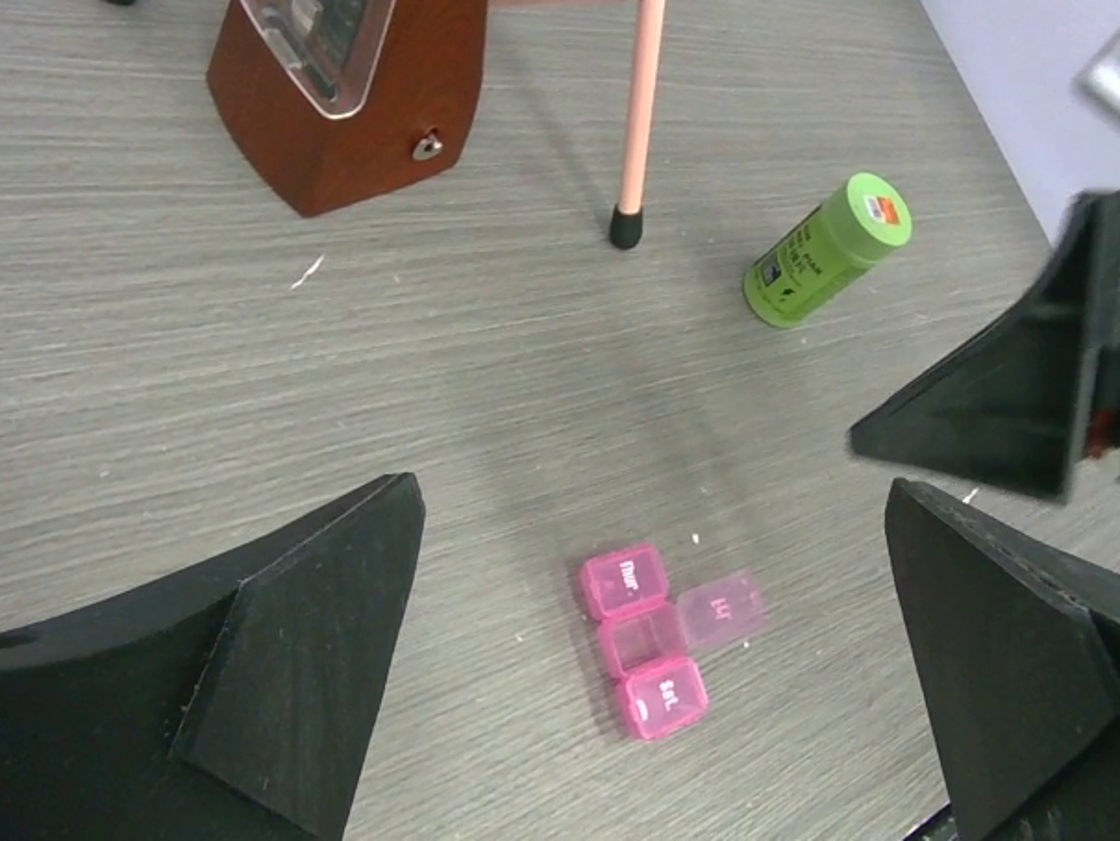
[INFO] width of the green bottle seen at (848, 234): 47 mm
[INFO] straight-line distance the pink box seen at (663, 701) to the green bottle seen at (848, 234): 271 mm
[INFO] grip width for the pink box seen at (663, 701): 40 mm
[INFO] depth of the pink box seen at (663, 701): 370 mm
